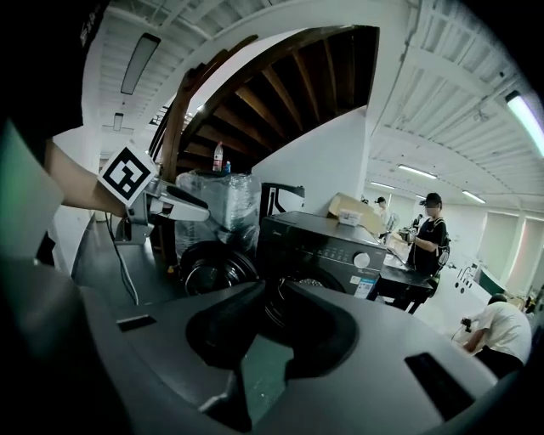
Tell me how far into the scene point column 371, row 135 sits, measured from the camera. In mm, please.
Estimated at 1830 millimetres.

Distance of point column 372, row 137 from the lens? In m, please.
I'd estimate 1.942 metres.

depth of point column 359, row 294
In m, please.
0.456 metres from the camera.

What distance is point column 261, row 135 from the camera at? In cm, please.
156.8 centimetres.

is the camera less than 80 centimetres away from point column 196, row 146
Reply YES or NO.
NO

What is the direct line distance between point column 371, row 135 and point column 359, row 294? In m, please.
My estimate is 2.781 metres.

